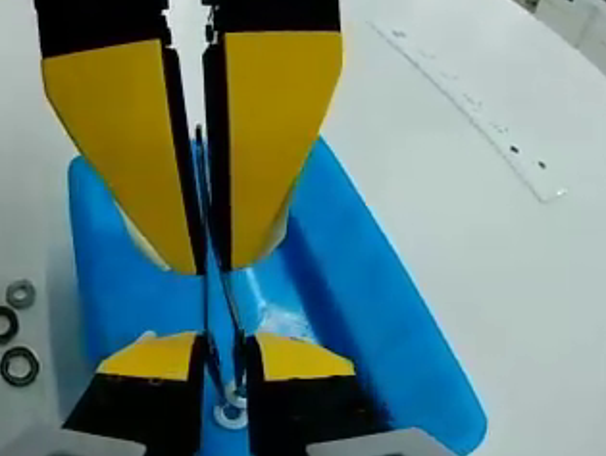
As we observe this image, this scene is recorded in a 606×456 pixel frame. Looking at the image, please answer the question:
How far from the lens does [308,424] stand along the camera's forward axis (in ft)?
0.241

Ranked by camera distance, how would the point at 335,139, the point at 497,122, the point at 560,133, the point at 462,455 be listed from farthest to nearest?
the point at 560,133, the point at 497,122, the point at 335,139, the point at 462,455

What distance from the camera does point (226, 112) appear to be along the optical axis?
0.215ft

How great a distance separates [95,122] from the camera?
0.191 ft

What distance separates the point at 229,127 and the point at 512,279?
0.244 m

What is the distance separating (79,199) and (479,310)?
221 mm

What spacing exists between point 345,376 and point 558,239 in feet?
0.908

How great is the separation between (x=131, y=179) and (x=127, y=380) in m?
0.046

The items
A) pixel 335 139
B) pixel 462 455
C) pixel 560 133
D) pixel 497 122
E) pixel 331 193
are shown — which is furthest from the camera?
pixel 560 133

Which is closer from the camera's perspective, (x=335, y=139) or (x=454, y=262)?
(x=454, y=262)

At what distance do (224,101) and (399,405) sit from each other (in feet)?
0.501

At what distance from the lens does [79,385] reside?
0.147 meters

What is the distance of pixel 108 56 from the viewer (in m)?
0.054

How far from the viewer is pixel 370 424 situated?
74 millimetres

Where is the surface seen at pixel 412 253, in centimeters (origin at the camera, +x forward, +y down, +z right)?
(24.1, 1.7, 6.6)

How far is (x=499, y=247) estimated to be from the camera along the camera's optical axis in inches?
10.30

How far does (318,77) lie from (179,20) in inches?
13.83

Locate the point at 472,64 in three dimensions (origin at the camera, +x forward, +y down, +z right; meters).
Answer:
(0.436, -0.185, 0.213)

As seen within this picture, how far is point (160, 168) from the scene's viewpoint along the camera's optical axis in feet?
0.216

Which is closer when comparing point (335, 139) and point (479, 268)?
point (479, 268)

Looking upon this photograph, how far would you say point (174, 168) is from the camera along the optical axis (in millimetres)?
67

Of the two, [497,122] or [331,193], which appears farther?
[497,122]

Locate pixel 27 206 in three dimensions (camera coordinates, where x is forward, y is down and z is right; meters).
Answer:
(0.188, -0.006, -0.150)
